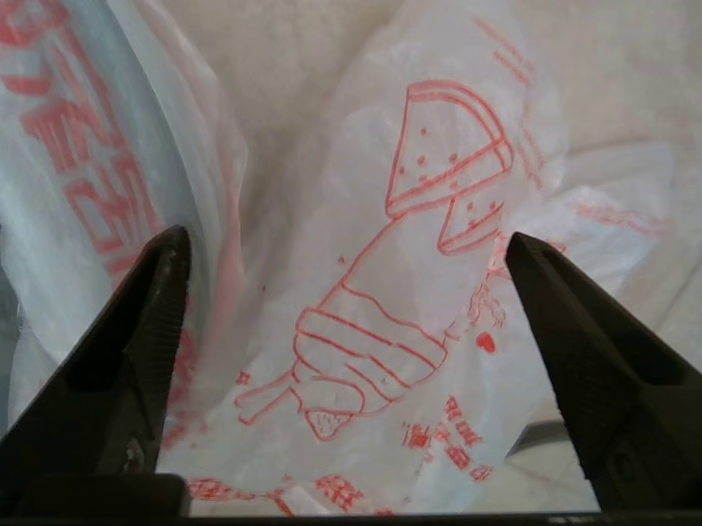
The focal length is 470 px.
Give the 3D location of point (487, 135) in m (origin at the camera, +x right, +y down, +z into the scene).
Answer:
(0.075, -0.071, 0.268)

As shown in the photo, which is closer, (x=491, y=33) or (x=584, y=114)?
(x=491, y=33)

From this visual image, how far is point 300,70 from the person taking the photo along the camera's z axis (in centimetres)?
25.7

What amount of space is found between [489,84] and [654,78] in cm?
20.6

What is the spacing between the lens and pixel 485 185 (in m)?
0.259

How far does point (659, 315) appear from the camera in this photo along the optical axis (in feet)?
1.428

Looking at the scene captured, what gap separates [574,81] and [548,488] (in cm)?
37.4

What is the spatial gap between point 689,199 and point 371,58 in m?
0.320

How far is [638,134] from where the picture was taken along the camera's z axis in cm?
39.6

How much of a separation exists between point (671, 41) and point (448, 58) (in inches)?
9.38

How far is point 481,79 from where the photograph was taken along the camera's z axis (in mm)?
265

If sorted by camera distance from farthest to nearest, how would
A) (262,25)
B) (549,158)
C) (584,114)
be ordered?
(584,114) → (549,158) → (262,25)

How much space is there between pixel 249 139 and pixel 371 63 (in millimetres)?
79

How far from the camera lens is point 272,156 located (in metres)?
0.268

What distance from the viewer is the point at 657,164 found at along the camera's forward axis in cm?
40.1

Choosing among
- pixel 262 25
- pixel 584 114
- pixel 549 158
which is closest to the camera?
pixel 262 25

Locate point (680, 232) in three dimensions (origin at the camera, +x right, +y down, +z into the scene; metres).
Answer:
(0.280, -0.026, 0.419)

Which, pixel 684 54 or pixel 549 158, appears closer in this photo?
pixel 549 158

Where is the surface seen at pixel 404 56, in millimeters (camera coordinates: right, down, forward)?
(28, -112, 257)

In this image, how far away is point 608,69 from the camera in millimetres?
378

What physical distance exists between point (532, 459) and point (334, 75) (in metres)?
0.397

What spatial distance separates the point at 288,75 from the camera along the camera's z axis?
0.256m
